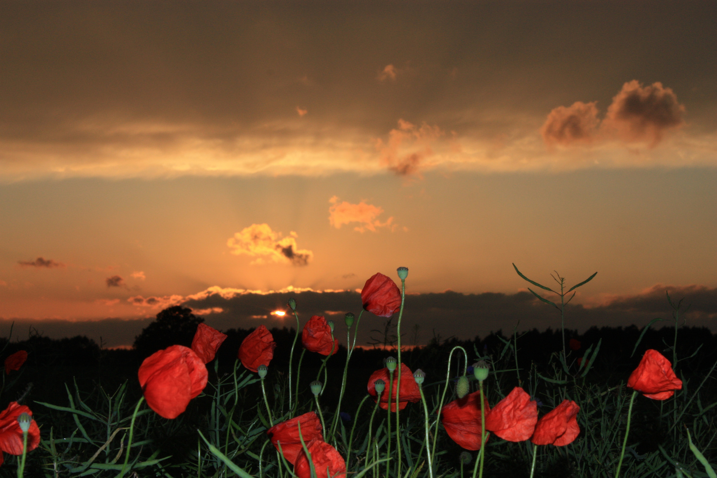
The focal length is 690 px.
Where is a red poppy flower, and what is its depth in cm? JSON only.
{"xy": [172, 379], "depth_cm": 64.0}
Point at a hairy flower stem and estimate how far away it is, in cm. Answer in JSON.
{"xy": [291, 357], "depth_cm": 91.6}
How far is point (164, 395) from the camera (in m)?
0.638
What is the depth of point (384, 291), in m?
0.905
